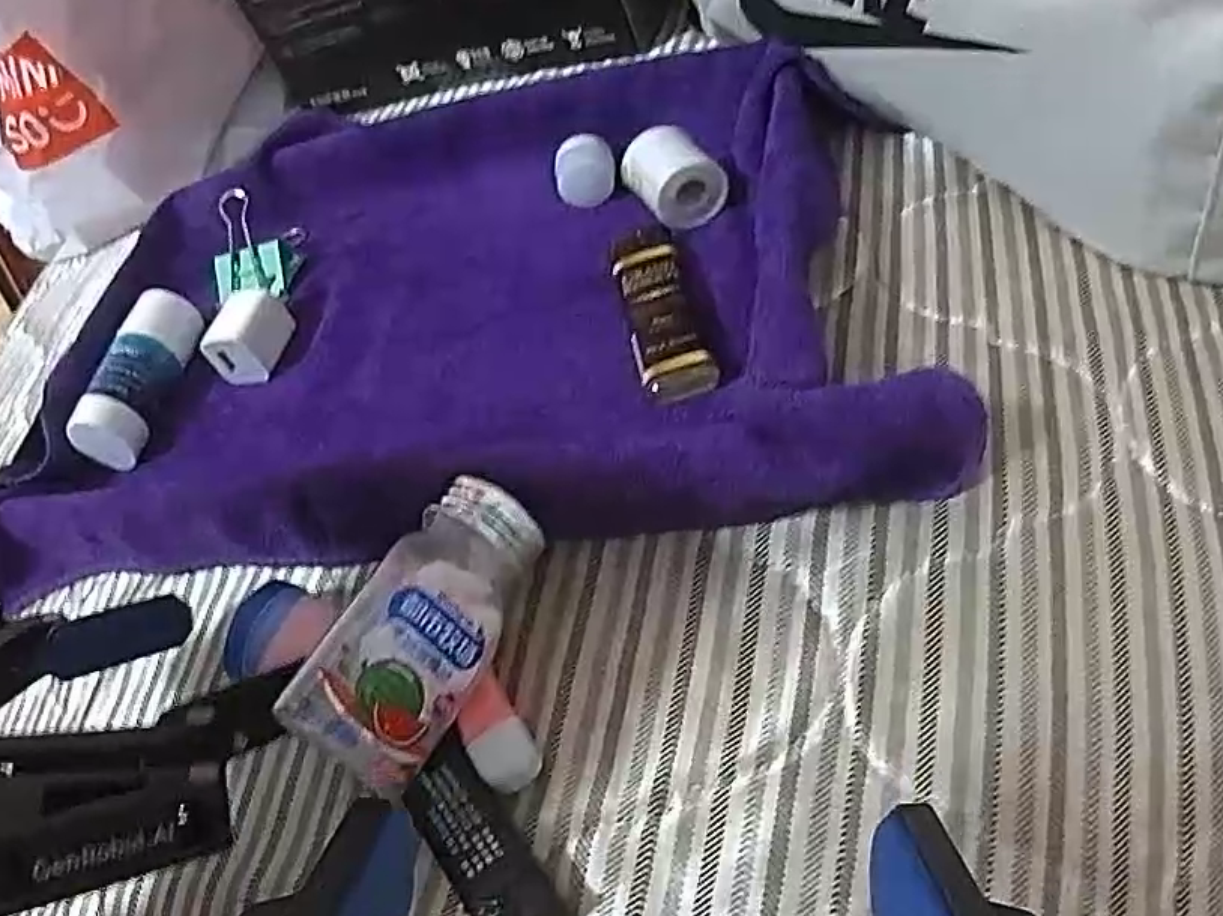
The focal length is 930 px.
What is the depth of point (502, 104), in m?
0.356
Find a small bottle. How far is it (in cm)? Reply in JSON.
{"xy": [394, 670], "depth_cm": 21.7}
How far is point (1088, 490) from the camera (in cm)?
22.9
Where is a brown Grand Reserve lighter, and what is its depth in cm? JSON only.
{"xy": [669, 344], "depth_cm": 27.8}
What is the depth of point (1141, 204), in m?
0.236
